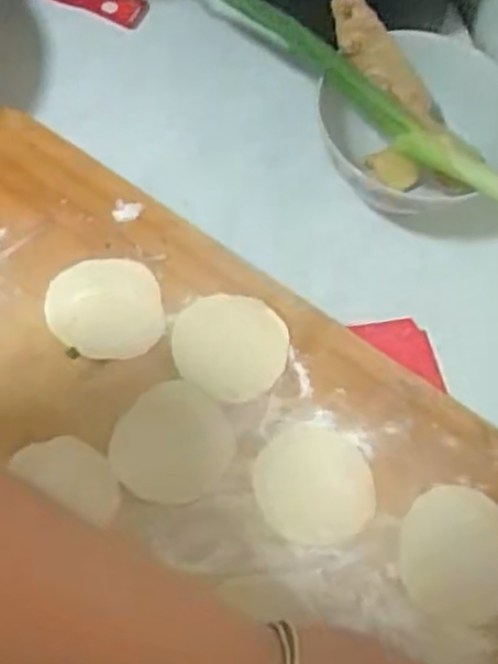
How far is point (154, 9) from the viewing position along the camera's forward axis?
2.156 ft

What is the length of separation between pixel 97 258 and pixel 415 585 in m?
0.267

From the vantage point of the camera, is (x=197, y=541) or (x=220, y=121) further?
(x=220, y=121)

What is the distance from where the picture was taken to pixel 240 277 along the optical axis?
52.7 cm

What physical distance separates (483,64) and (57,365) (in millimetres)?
347

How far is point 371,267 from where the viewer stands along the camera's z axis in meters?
0.598

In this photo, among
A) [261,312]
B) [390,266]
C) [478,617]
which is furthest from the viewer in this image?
[390,266]

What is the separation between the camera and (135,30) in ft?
2.101

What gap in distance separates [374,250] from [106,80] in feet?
0.780

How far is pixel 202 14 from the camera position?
63.5cm

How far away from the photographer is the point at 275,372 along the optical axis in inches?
19.74

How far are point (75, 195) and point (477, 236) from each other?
27.6cm

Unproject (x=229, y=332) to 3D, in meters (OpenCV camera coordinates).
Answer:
(-0.012, 0.000, 0.508)

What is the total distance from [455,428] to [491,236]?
0.502 feet

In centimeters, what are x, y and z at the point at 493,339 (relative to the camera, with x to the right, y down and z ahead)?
(17.2, 0.5, 59.7)

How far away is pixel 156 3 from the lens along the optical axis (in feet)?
2.172

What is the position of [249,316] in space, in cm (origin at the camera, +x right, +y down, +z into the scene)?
(0.0, -1.0, 51.4)

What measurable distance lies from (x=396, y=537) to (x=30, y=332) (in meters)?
0.243

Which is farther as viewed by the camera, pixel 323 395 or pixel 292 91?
pixel 292 91

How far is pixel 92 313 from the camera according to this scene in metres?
0.508

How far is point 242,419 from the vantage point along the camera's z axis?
0.490m

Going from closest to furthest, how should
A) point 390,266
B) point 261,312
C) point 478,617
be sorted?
point 478,617 → point 261,312 → point 390,266
